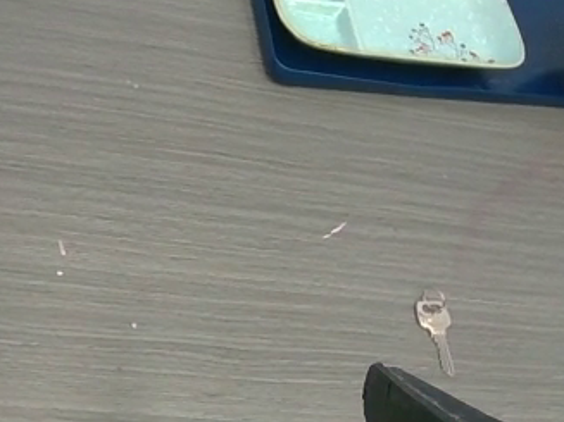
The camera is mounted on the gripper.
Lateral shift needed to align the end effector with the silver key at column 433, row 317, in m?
0.17 m to the right to line up with the silver key at column 433, row 317.
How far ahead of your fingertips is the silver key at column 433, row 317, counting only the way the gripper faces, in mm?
Looks like 194 mm.
